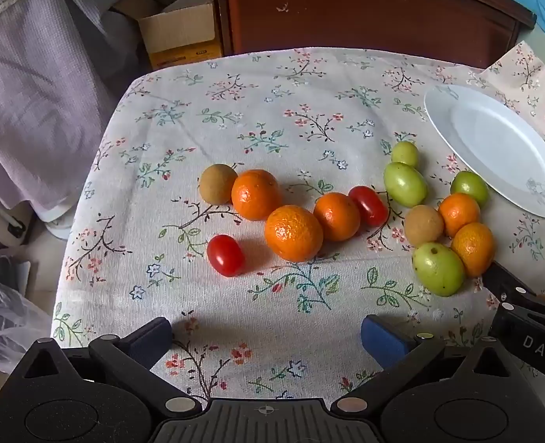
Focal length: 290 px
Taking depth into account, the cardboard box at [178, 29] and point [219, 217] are 388 mm apart.
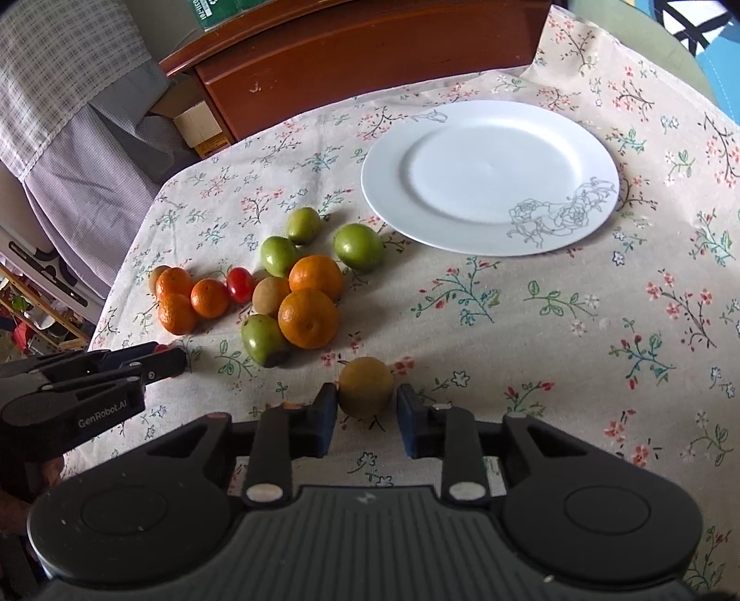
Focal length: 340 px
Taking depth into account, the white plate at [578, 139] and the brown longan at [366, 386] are 265 mm apart.
